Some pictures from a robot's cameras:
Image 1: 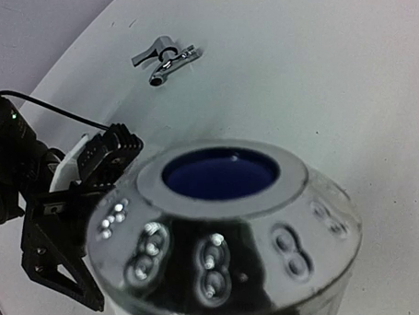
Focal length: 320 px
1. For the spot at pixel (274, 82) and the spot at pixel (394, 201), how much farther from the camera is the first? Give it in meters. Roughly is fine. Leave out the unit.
0.11
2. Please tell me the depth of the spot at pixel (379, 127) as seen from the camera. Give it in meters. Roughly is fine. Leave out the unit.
0.28
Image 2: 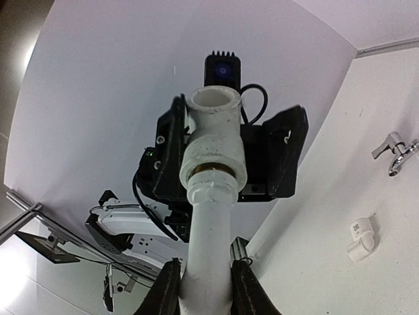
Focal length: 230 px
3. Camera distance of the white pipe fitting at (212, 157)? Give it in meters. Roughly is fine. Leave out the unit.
0.12
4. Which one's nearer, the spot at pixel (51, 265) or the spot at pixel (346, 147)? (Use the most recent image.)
spot at pixel (346, 147)
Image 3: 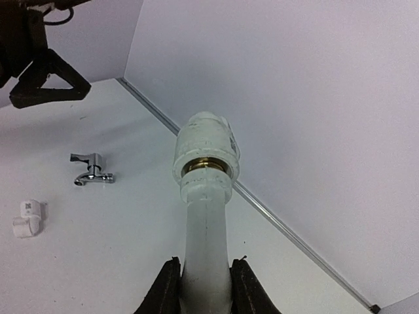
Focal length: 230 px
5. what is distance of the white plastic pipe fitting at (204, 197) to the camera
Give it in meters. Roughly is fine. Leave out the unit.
0.10
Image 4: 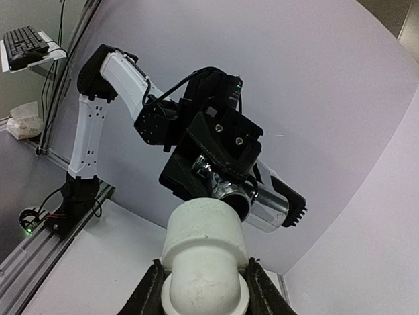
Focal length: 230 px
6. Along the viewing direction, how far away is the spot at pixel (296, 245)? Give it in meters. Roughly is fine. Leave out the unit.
0.80
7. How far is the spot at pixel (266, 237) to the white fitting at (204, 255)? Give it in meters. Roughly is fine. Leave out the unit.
0.78
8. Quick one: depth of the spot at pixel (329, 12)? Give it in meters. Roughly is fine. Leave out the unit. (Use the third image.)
0.32
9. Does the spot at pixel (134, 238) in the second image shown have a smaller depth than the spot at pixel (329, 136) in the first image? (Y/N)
N
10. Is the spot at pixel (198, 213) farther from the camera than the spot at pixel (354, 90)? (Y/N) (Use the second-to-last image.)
N
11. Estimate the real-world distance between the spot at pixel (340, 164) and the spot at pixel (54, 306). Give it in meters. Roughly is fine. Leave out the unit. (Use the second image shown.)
2.25
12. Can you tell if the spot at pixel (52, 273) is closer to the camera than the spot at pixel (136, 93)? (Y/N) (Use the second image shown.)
N
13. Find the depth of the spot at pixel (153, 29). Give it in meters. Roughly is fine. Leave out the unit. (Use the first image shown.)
0.51
